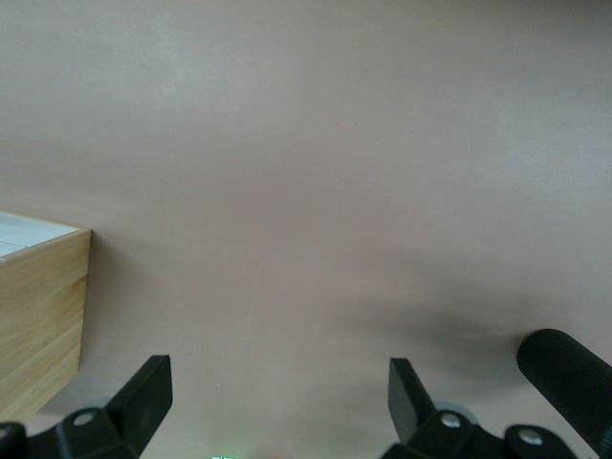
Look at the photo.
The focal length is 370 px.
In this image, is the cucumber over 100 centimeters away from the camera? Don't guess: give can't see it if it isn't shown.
can't see it
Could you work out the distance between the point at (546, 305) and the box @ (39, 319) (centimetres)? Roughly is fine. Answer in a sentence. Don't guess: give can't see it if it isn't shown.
The distance separating the point at (546, 305) and the box @ (39, 319) is roughly 73 centimeters.
